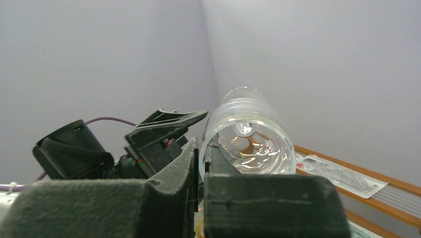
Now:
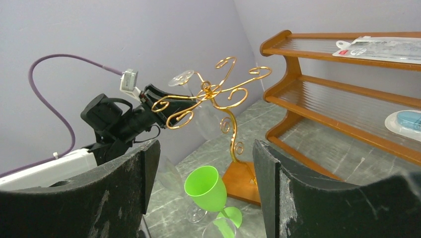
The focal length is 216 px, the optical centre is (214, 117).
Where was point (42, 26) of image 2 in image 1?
[50, 79]
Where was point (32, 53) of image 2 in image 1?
[28, 99]
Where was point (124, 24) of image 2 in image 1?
[123, 92]
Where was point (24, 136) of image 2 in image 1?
out of view
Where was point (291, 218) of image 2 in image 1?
on the gripper
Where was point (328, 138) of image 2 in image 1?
hidden
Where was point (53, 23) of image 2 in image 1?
[61, 78]
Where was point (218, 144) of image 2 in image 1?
hidden
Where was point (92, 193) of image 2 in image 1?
on the gripper
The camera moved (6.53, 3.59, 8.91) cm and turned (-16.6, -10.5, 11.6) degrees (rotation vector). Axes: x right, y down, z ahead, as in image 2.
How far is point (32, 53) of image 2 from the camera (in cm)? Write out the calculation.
In image 1: (28, 99)
Lens distortion: small
With the camera's turn undone = (28, 99) rotated by (16.6, 10.5, -11.6) degrees = (77, 71)
Disparity in x = 77 − 32 = 45 px
Pixels from centre = 77 − 214 = -137 px
Depth = (focal length × move right − pixels from centre × move ahead) ÷ disparity = (216 × 6.53 − (-137) × 8.91) ÷ 45 = (1410.48 − (-1220.67)) ÷ 45 = 2631.15 ÷ 45 = 58.5 cm
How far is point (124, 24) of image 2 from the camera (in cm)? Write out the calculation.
In image 1: (123, 92)
Lens distortion: small
With the camera's turn undone = (123, 92) rotated by (16.6, 10.5, -11.6) degrees = (153, 44)
Disparity in x = 153 − 124 = 29 px
Pixels from centre = 153 − 214 = -61 px
Depth = (focal length × move right − pixels from centre × move ahead) ÷ disparity = (216 × 6.53 − (-61) × 8.91) ÷ 29 = (1410.48 − (-543.51)) ÷ 29 = 1953.99 ÷ 29 = 67.4 cm
